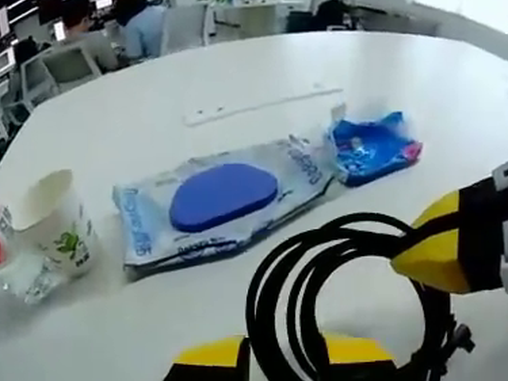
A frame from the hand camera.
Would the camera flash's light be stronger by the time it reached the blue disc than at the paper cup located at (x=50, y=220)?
no
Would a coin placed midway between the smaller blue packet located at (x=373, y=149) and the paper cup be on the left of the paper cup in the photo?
no
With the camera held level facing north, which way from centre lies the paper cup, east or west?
west
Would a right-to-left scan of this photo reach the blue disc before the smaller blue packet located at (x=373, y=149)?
no
